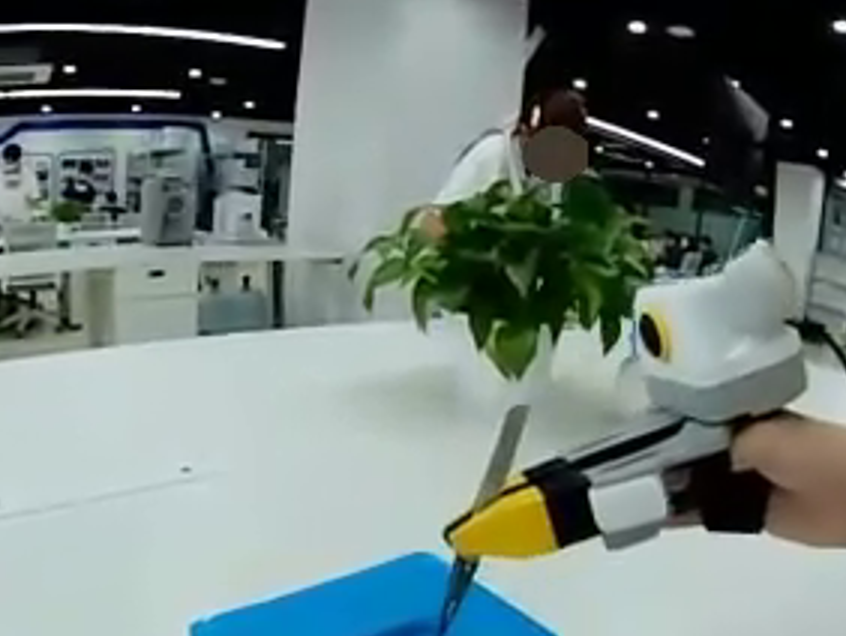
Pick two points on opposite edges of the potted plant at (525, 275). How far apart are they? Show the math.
Physical span: about 32.6 cm
Endpoints: (416, 312), (641, 237)
Span in pixels = sqrt((641 - 416)^2 + (312 - 237)^2) = 237 px
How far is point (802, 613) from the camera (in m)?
0.424
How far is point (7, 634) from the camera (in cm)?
34.0
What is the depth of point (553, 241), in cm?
73.9
